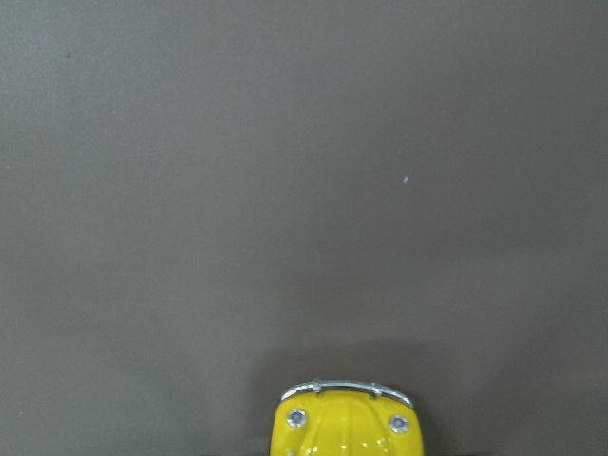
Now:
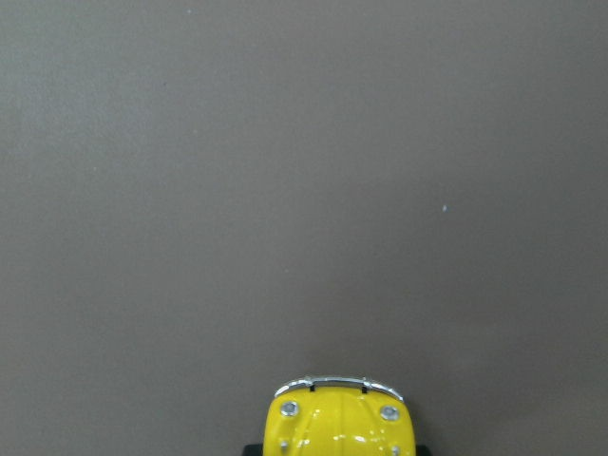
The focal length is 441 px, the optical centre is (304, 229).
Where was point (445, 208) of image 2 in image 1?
[406, 180]
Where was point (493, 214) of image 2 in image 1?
[460, 181]
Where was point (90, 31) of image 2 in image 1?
out of view
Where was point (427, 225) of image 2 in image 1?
[386, 201]
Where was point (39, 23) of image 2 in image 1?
out of view
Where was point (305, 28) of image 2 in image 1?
out of view
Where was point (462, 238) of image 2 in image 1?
[426, 212]
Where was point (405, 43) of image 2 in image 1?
out of view
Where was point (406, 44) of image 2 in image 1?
out of view
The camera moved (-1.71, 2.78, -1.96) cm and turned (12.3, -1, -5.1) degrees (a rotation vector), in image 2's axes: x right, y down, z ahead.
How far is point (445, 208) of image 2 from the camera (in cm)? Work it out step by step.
Match in image 1: (406, 180)
Lens distortion: small
Without the rotation = (406, 180) rotated by (-12.3, 1, 5.1) degrees = (414, 285)
Shift in y = 285 - 208 = 77 px
Pixels from centre = 285 - 229 = 56 px
Depth = (focal length * move down - pixels from centre * move ahead) / shift = (441 * 2.78 - 56 * (-1.96)) / 77 = (1225.98 - (-109.76)) / 77 = 1335.74 / 77 = 17.3 cm
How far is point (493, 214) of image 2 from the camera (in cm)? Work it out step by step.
Match in image 1: (460, 181)
Lens distortion: small
Without the rotation = (460, 181) rotated by (-12.3, 1, 5.1) degrees = (469, 291)
Shift in y = 291 - 214 = 77 px
Pixels from centre = 291 - 229 = 62 px
Depth = (focal length * move down - pixels from centre * move ahead) / shift = (441 * 2.78 - 62 * (-1.96)) / 77 = (1225.98 - (-121.52)) / 77 = 1347.5 / 77 = 17.5 cm
